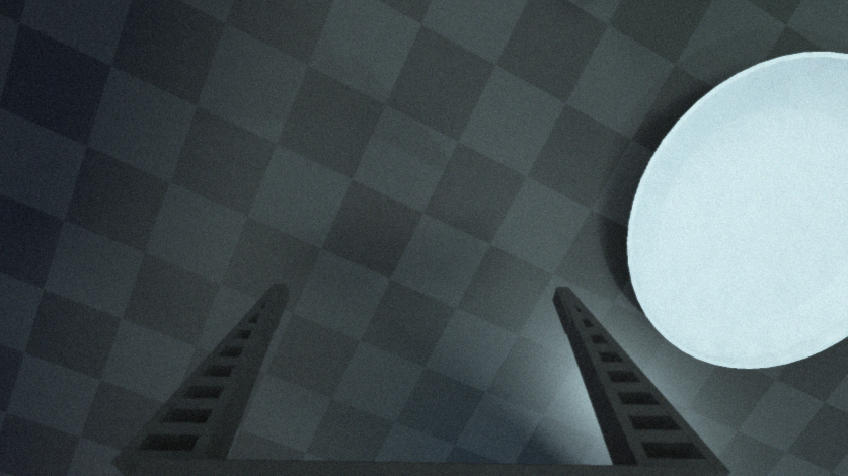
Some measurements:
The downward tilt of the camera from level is 76°.
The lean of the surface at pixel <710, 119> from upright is 71°.
